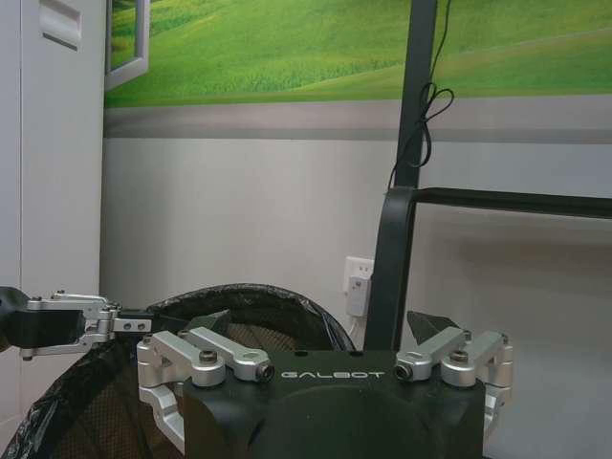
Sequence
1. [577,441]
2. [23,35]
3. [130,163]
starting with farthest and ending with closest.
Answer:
[130,163], [577,441], [23,35]

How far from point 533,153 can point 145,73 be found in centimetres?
96.6

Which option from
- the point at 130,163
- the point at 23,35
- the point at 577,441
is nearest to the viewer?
the point at 23,35

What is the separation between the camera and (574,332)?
0.681 m

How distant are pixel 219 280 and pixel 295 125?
441 millimetres

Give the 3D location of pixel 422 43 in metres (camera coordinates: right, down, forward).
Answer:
(0.201, -0.314, 0.619)

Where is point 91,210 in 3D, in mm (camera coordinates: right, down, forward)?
(-437, -44, 775)

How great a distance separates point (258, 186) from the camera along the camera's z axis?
916mm

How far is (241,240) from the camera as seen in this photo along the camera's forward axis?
3.103 ft

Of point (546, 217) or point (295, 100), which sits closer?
point (546, 217)

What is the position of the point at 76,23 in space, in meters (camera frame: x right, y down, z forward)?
(-0.422, -0.393, 0.699)

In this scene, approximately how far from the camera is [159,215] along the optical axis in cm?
104.4

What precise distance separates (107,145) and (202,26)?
445mm

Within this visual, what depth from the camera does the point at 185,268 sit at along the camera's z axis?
1.021 metres

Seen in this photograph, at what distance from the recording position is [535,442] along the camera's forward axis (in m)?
0.716

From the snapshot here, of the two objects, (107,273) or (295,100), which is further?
(107,273)

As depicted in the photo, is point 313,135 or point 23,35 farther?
point 313,135

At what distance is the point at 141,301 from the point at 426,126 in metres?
0.917

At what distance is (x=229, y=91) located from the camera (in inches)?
36.48

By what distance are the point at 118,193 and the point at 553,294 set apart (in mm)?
1109

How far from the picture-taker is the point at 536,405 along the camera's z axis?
71.1 centimetres

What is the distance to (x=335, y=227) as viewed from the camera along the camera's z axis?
2.777 feet

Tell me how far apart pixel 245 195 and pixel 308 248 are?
210 mm
